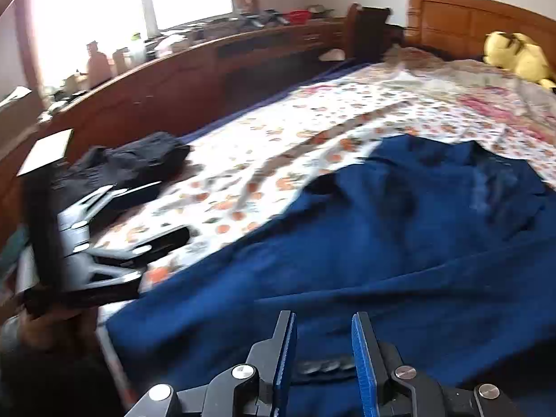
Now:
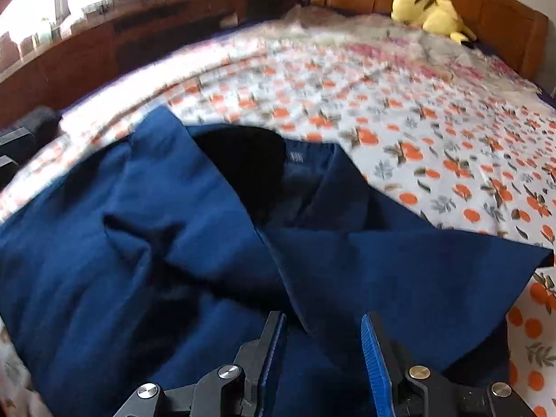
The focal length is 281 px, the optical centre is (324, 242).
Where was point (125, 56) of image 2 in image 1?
[231, 83]
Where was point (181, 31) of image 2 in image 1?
[285, 63]
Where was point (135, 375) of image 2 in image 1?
hidden
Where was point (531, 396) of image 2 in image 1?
out of view
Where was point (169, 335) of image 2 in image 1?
hidden
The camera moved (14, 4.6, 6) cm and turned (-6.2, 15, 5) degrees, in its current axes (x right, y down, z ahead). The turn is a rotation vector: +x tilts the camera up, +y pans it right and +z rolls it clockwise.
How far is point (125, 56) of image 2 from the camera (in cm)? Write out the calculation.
Same point in image 1: (231, 83)
Lens distortion: too large to triangulate
Estimated depth ≈ 82.5 cm
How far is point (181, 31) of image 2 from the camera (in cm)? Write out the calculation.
Same point in image 1: (285, 63)
Lens distortion: too large to triangulate
Estimated depth ≈ 104.1 cm
